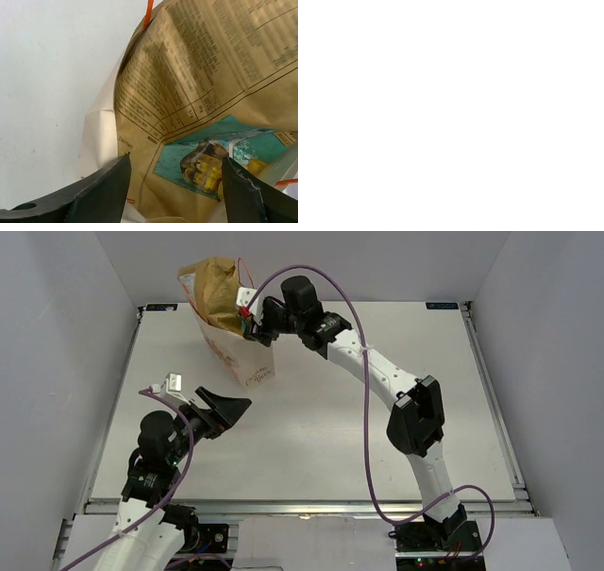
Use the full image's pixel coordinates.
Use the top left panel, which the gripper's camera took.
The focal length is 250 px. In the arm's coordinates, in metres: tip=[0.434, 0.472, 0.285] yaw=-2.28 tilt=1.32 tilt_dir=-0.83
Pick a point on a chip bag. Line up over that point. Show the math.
Chip bag: pixel (238, 61)
Going straight down, the gripper lands at: (165, 170)
Error right in the image ≈ 0.019 m
Error up in the image ≈ 0.049 m
Image right, in the arm's axes = (cos(yaw), sin(yaw)) = (cos(-2.28), sin(-2.28)) = (-0.651, -0.759)
Image up, in the arm's axes = (-sin(yaw), cos(yaw)) = (0.759, -0.651)
Move = error right * image right + error up * image up = 0.019 * (-0.651, -0.759) + 0.049 * (0.759, -0.651) = (0.025, -0.046) m
New position = tip + move = (0.434, 0.472) + (0.025, -0.046) = (0.459, 0.426) m
Distance to move = sqrt(0.025^2 + (-0.046)^2) = 0.052 m
Lined up to begin with (within 0.02 m)? 0.052 >= 0.02, so no
